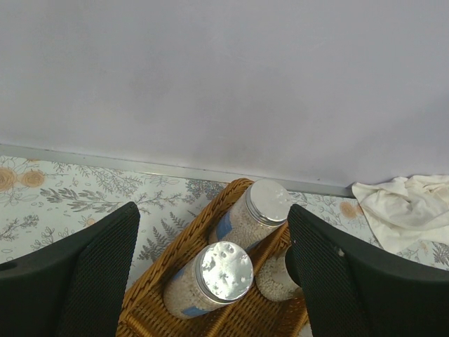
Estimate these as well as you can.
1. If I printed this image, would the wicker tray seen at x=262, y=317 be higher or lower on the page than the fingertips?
lower
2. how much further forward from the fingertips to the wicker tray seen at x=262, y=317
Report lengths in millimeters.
35
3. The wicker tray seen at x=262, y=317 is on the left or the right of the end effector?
right
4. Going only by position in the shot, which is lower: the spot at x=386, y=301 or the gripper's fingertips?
the spot at x=386, y=301
